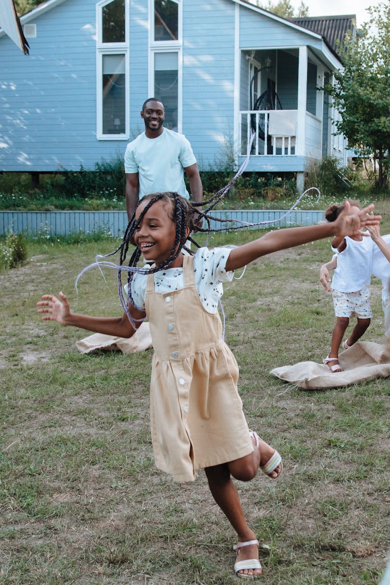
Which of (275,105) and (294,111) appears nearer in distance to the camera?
(294,111)

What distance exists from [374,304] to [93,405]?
3755 mm

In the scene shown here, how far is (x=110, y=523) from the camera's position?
2.96 m

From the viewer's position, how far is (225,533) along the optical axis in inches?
111

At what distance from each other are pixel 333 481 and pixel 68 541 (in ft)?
4.31

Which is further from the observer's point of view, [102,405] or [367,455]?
[102,405]

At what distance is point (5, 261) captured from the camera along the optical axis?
10398 millimetres

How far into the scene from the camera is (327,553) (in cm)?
263

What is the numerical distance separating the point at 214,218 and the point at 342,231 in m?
0.92

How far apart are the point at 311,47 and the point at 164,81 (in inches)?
147

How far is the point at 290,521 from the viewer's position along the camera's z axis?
9.45 feet

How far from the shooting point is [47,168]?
17344 mm

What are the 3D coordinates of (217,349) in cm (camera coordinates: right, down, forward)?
(9, 22, 253)

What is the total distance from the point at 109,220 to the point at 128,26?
19.3 feet

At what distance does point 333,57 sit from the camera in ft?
57.3

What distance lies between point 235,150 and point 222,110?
107cm

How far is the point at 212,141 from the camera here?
16188 mm

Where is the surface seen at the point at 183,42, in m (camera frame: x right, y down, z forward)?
(-0.29, -6.21, 16.12)

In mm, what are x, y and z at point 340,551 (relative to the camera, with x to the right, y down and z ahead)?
(592, 1053, 2633)

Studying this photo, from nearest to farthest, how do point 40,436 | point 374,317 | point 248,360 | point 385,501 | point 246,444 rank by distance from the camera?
point 246,444 → point 385,501 → point 40,436 → point 248,360 → point 374,317

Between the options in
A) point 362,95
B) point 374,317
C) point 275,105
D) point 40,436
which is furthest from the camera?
point 275,105

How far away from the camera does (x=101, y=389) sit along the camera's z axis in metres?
4.86

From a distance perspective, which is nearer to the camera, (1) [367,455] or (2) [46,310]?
(2) [46,310]
